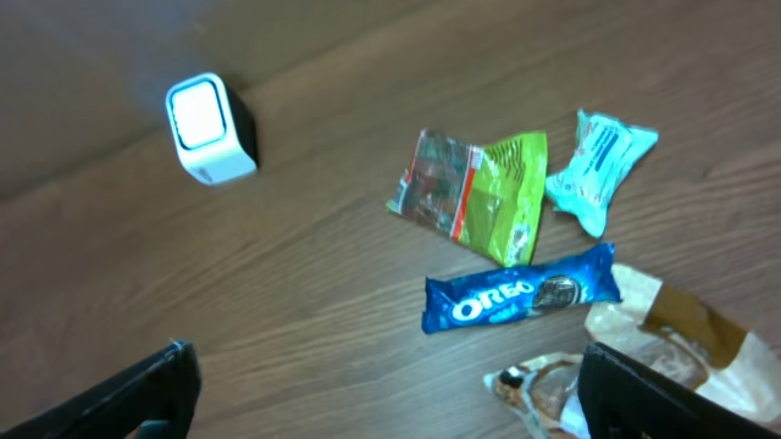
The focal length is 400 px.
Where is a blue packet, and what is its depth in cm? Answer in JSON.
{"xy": [505, 294], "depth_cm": 38.1}
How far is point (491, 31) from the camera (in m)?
0.526
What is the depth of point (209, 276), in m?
0.526
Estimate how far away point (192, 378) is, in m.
0.093
